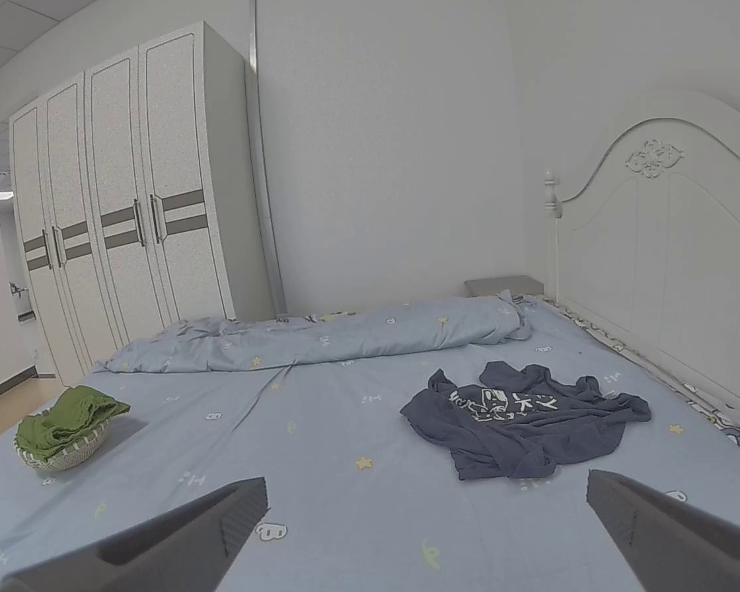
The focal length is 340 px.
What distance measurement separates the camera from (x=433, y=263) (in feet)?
6.679

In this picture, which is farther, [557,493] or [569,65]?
[569,65]

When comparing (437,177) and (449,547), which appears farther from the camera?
(437,177)

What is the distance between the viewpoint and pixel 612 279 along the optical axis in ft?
3.037

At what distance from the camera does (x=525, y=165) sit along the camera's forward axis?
1767mm

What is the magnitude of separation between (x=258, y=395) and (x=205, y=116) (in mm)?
1325

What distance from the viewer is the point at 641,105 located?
2.193ft

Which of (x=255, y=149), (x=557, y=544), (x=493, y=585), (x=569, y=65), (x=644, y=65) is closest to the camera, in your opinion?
(x=493, y=585)

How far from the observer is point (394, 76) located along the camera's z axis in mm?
1806

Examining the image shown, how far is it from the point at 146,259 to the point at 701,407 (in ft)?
7.317

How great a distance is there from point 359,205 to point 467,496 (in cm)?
176.5

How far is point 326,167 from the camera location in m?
1.967

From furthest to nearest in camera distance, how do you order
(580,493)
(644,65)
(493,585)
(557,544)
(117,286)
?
(117,286) > (644,65) > (580,493) > (557,544) > (493,585)

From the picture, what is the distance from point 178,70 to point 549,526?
6.976 feet

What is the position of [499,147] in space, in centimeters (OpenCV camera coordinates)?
(74.1, -88.7, 184.3)

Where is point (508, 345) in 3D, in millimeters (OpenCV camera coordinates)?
(434, 154, 1015)

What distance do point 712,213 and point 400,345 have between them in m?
0.908

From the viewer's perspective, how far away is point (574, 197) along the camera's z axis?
3.702 ft

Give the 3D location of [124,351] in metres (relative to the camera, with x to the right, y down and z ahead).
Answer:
(-1.044, 0.218, 1.291)

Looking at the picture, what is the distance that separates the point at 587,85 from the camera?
3.119ft

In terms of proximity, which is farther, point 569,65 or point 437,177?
point 437,177

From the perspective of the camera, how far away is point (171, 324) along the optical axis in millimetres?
1715

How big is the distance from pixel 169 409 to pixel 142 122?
1461 millimetres
